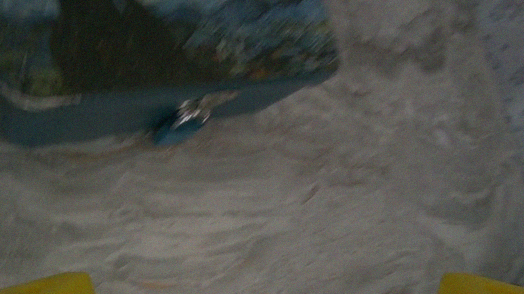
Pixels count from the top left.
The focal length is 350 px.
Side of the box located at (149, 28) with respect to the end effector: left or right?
left
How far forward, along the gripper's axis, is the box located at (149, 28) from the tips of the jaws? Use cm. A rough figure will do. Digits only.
8
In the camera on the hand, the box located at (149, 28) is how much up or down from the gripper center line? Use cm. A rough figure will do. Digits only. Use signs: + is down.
-6
